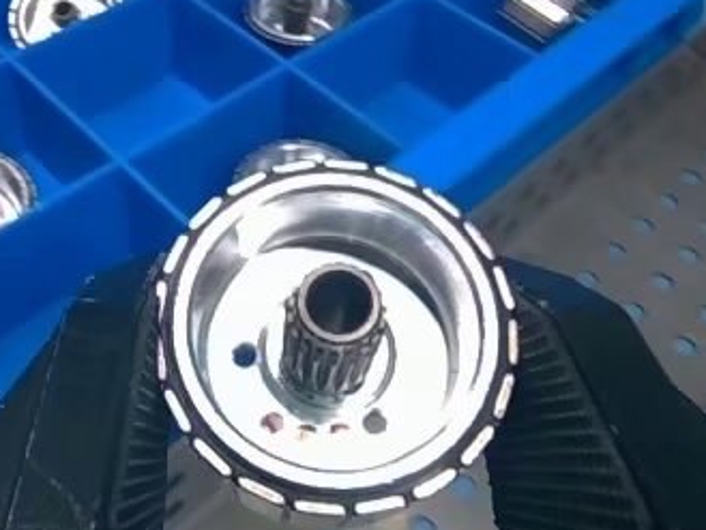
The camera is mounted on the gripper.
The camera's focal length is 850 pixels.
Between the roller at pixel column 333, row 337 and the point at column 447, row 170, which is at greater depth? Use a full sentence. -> Of the roller at pixel column 333, row 337 and the point at column 447, row 170, the one farther from the camera is the point at column 447, row 170.
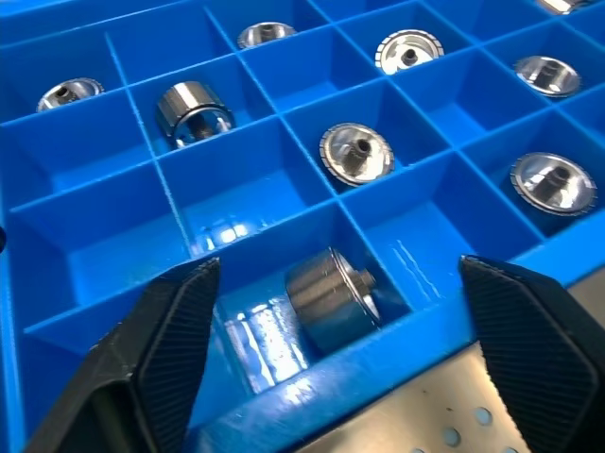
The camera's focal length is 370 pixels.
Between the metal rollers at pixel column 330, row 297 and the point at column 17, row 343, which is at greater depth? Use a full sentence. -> Of the metal rollers at pixel column 330, row 297 and the point at column 17, row 343, the one farther from the camera is the metal rollers at pixel column 330, row 297.
